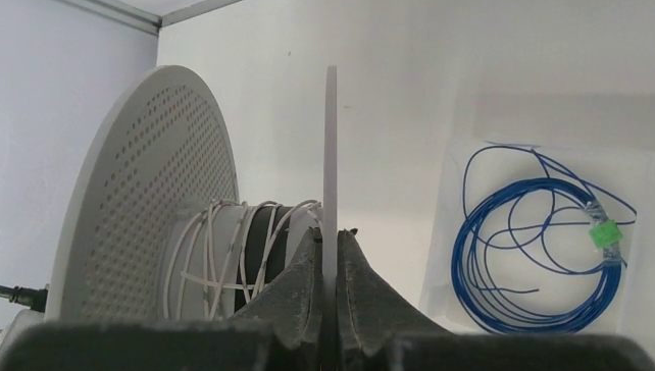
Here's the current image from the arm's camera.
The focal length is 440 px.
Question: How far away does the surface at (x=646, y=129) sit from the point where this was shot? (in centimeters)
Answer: 32.5cm

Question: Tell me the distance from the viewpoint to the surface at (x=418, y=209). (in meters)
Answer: 0.443m

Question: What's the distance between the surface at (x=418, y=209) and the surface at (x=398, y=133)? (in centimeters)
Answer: 8.4cm

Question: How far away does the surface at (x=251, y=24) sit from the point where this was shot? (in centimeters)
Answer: 63.7cm

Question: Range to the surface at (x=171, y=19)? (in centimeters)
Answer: 78.1cm

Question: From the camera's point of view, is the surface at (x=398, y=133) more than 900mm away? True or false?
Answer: False

